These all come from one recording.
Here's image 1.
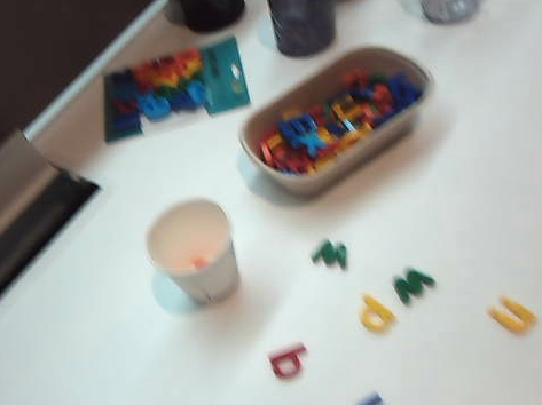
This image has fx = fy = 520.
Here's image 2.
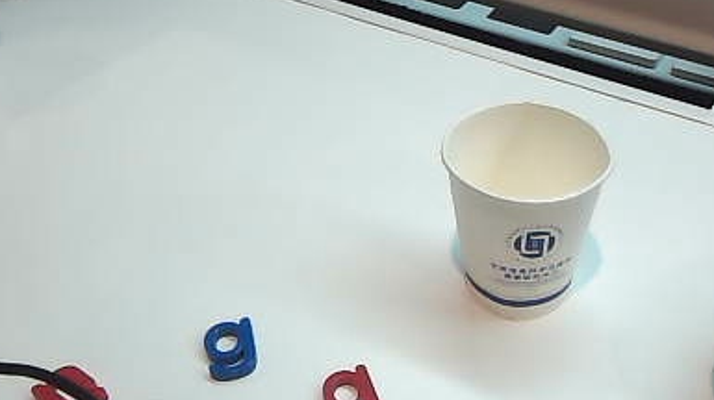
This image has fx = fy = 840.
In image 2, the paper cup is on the right.
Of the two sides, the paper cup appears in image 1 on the left.
